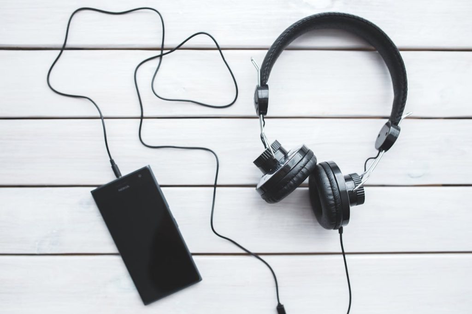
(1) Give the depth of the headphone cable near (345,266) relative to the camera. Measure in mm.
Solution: about 485 millimetres
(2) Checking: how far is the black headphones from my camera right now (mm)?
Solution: about 427 millimetres
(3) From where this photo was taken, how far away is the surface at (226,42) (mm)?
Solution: about 491 millimetres
